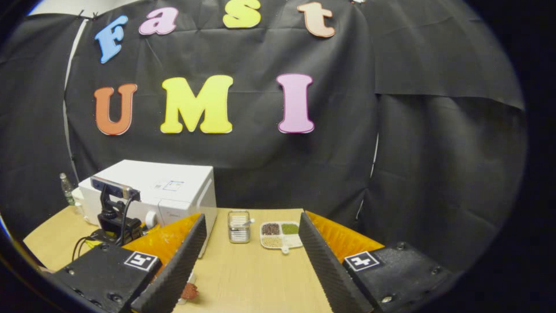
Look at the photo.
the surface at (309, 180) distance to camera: 0.912 m
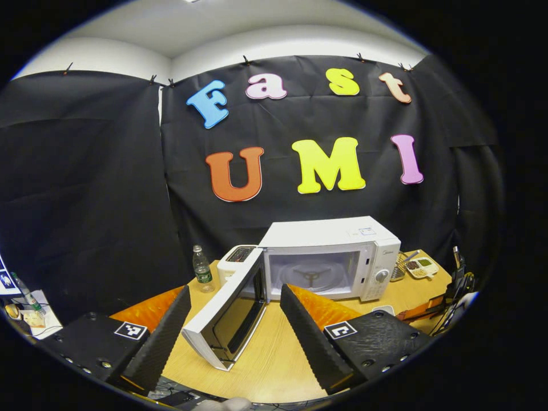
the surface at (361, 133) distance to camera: 0.784 m
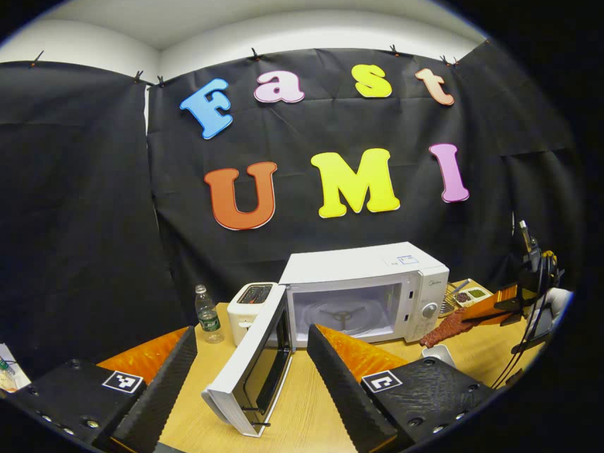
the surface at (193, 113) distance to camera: 0.798 m
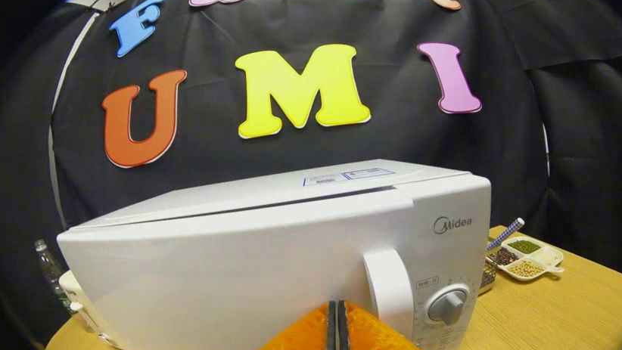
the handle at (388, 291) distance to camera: 0.109 m
